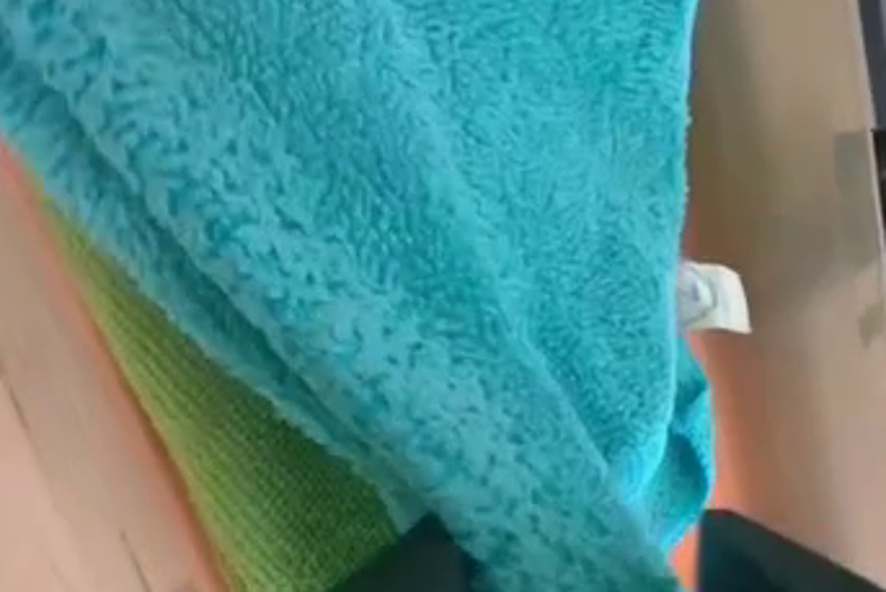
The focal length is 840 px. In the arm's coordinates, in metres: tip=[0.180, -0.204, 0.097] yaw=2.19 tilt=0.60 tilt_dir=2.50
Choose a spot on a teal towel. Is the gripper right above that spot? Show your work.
Teal towel: pixel (561, 582)
Spot straight below the gripper: (584, 536)
Error right in the picture ≈ -0.011 m
Error up in the picture ≈ -0.001 m
Picture right, in the arm's axes = (cos(yaw), sin(yaw)) = (cos(2.19), sin(2.19)) = (-0.580, 0.814)
Picture up, in the arm's axes = (-sin(yaw), cos(yaw)) = (-0.814, -0.580)
Move = error right × picture right + error up × picture up = -0.011 × (-0.580, 0.814) + (-0.001) × (-0.814, -0.580) = (0.007, -0.008) m
Goal = tip + move = (0.180, -0.204) + (0.007, -0.008) = (0.187, -0.212) m
Distance to move = √(0.007² + (-0.008)²) = 0.011 m
Lined up (within 0.02 m)? 0.011 < 0.02, so yes
